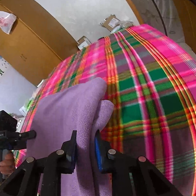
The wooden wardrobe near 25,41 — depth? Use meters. 0.773 m
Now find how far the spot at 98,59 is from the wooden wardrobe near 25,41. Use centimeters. 103.1 cm
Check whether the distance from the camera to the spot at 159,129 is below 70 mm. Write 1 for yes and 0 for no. 0
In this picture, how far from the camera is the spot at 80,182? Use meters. 0.069 m
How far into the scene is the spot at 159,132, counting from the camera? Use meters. 0.117 m
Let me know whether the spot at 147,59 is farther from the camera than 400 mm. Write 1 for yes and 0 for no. 0
